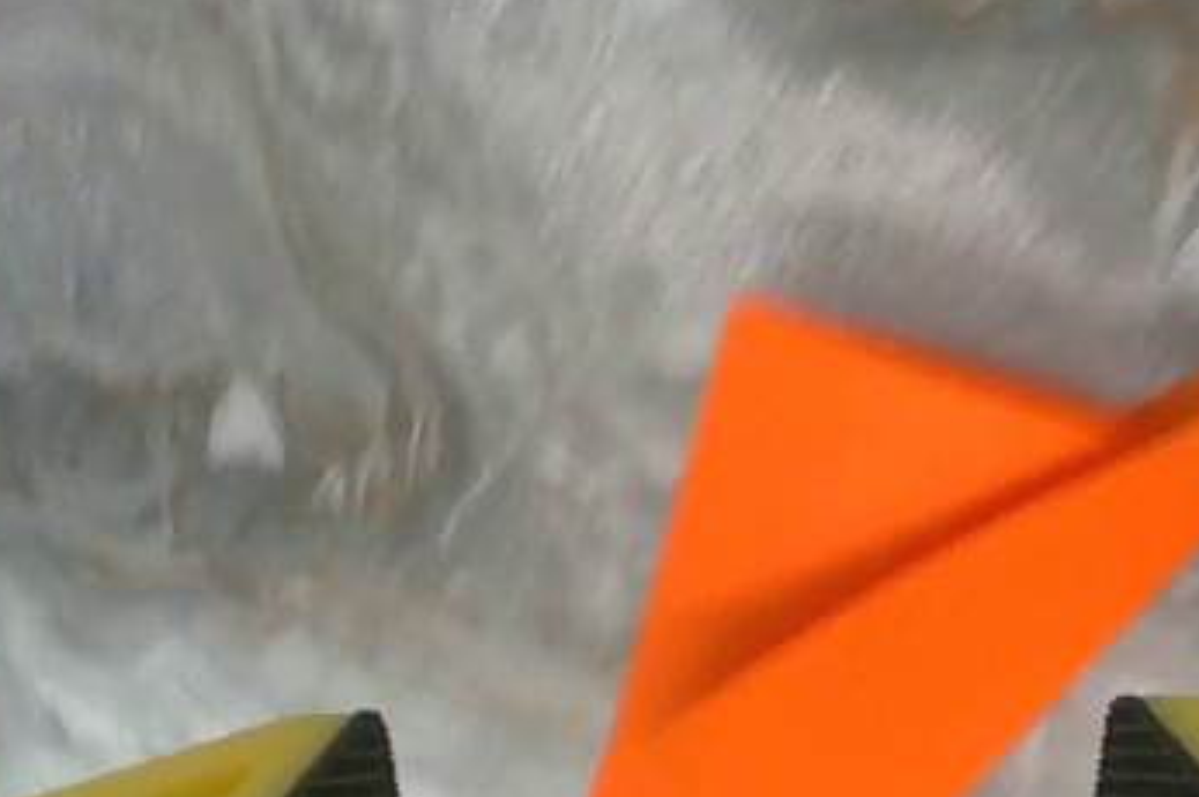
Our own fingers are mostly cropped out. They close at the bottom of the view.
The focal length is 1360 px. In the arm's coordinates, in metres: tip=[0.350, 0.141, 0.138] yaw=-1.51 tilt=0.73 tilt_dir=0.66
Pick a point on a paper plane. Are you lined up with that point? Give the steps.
Paper plane: pixel (885, 622)
Going straight down, the gripper lands at: (1093, 602)
Gap right in the picture: about -0.029 m
Gap up in the picture: about -0.003 m
Picture right, in the arm's axes = (cos(yaw), sin(yaw)) = (cos(-1.51), sin(-1.51)) = (0.061, -0.998)
Picture up, in the arm's axes = (-sin(yaw), cos(yaw)) = (0.998, 0.061)
Move = gap right * picture right + gap up * picture up = -0.029 * (0.061, -0.998) + (-0.003) * (0.998, 0.061) = (-0.005, 0.029) m
New position = tip + move = (0.350, 0.141) + (-0.005, 0.029) = (0.345, 0.170) m
Distance to move = sqrt((-0.005)^2 + 0.029^2) = 0.029 m
Lined up (within 0.02 m)? 0.029 >= 0.02, so no
